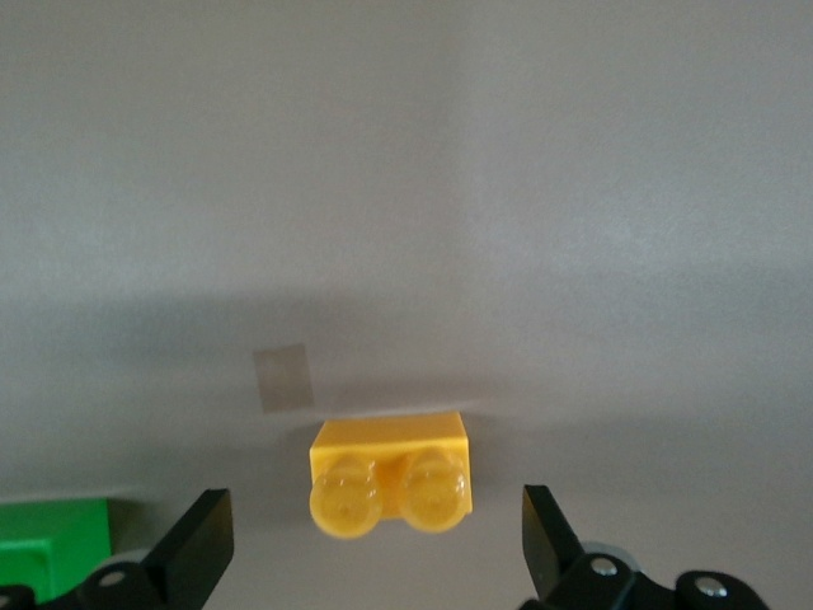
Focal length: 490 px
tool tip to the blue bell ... Blue bell not visible
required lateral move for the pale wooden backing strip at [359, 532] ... No pale wooden backing strip in this image
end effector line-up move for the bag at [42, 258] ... No bag in this image
